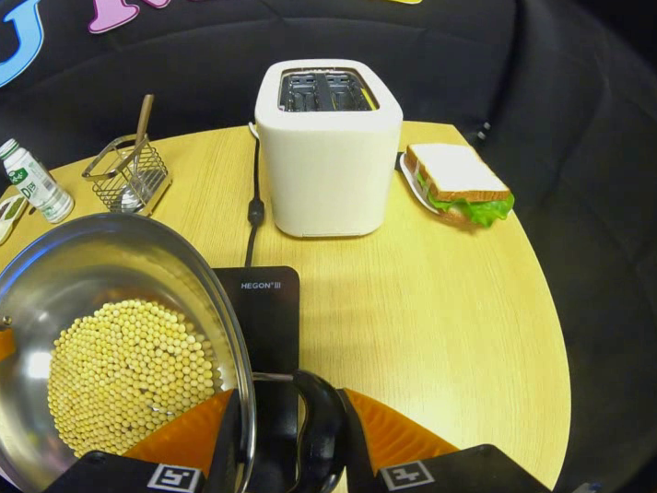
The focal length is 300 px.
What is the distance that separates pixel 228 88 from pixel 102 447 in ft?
2.33

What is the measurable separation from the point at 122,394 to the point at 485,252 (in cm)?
39.4

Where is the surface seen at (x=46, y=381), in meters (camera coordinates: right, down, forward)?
(-0.239, 0.131, 0.140)

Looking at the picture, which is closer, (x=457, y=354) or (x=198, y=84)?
(x=457, y=354)

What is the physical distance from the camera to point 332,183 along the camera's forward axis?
10.36 inches

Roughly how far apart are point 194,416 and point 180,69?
687 millimetres

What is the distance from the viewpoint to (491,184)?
1.036 ft

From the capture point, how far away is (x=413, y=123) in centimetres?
50.4

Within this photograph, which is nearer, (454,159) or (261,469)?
(261,469)

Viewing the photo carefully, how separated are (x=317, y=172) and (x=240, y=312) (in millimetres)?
151

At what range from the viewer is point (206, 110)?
0.58 meters

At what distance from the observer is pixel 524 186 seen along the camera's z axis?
0.69 meters

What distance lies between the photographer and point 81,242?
0.17m

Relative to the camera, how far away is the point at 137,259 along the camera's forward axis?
0.18 meters

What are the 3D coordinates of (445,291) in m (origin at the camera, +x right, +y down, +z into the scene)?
(0.126, 0.052, 0.296)

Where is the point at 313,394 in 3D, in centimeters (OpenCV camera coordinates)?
(-0.4, 7.3, 11.4)

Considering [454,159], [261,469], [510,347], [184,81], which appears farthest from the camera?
[184,81]

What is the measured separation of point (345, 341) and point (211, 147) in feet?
1.40

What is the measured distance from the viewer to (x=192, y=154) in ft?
1.51

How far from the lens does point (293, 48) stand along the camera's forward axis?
489 mm

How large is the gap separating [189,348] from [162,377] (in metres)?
0.03

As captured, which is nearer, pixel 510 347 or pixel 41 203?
pixel 510 347

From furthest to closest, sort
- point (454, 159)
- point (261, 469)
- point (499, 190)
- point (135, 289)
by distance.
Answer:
point (454, 159) → point (499, 190) → point (135, 289) → point (261, 469)
